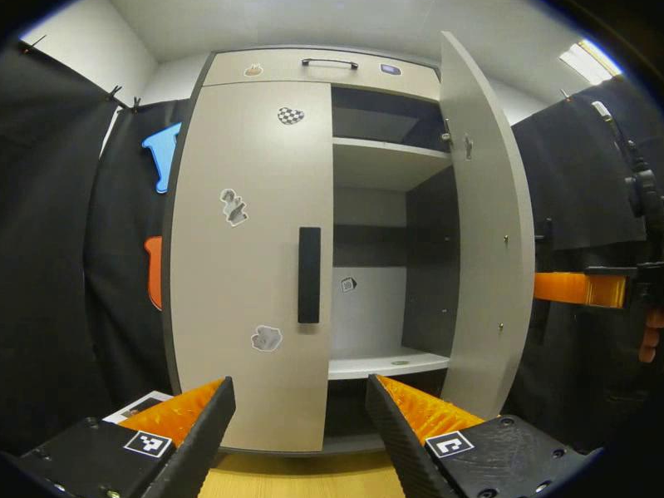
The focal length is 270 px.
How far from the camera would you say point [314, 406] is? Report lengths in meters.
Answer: About 0.36 metres.
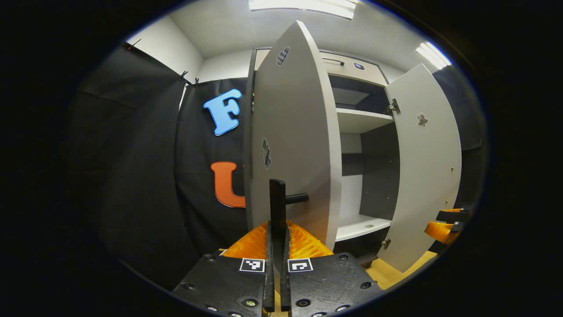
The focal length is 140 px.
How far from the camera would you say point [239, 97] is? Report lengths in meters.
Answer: About 0.73 metres.
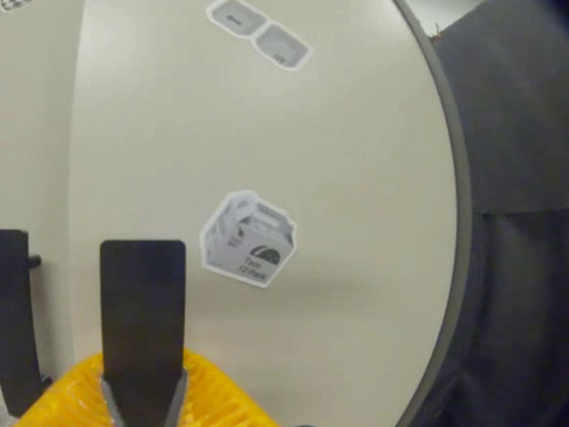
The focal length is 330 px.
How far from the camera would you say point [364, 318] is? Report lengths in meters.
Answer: About 0.20 metres.
